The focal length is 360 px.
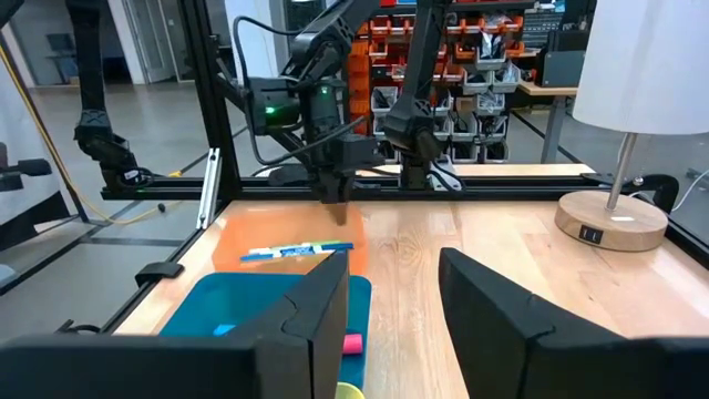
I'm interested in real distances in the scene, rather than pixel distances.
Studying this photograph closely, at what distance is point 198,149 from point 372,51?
197.0 centimetres

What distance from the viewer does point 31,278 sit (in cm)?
185.9

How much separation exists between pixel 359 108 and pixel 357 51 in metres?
0.391

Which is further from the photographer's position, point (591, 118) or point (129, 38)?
point (129, 38)

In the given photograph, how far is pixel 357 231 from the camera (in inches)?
22.87

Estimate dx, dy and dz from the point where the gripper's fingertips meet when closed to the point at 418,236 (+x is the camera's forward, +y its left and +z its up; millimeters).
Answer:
(455, -86, -37)

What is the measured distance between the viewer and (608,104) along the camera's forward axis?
0.440m

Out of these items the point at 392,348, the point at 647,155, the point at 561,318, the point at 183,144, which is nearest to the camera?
the point at 561,318

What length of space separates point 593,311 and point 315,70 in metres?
0.443

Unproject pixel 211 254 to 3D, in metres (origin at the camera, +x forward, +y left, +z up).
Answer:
(0.542, 0.222, -0.081)

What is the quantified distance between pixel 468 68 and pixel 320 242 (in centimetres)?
190.1

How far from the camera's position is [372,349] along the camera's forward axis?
0.370 m

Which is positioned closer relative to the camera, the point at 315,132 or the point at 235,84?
the point at 315,132

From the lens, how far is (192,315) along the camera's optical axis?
361mm

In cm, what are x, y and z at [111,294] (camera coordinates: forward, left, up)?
(170.3, 118.3, -44.9)

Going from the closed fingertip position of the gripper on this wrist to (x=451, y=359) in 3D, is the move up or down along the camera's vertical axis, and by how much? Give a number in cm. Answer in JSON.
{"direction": "down", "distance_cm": 13.9}

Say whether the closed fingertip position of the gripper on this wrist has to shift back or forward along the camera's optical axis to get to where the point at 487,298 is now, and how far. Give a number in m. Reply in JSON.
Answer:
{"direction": "back", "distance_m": 0.037}

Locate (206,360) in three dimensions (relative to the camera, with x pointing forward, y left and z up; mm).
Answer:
(35, 15, -16)

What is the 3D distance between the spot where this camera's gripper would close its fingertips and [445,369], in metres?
0.286

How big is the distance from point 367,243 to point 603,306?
310 millimetres

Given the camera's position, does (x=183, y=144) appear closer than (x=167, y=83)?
Yes

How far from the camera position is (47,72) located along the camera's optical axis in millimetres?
4419

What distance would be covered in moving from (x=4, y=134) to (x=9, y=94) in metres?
0.232

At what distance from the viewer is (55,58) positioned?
4460 millimetres

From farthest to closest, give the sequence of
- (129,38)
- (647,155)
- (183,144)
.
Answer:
(129,38) > (183,144) > (647,155)

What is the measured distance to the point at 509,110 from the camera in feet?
7.180

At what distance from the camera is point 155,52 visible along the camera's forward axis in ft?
16.817
